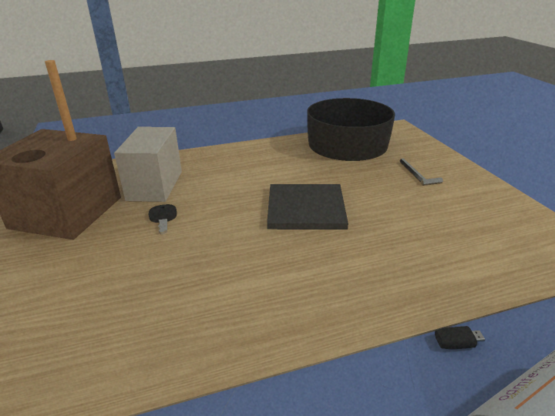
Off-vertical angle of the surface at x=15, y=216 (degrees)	0
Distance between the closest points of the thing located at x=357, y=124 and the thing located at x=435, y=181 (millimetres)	26
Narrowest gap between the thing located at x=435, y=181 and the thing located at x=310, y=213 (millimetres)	87
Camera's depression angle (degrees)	32
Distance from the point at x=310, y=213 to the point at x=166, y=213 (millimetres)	135
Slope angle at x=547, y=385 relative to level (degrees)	31
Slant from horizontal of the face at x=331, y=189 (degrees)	0
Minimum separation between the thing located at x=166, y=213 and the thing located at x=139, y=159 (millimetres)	10
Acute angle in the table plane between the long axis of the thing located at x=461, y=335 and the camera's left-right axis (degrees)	5
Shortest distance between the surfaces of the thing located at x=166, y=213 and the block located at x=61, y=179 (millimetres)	44
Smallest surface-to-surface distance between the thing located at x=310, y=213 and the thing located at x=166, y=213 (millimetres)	87
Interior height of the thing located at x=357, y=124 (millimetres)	41
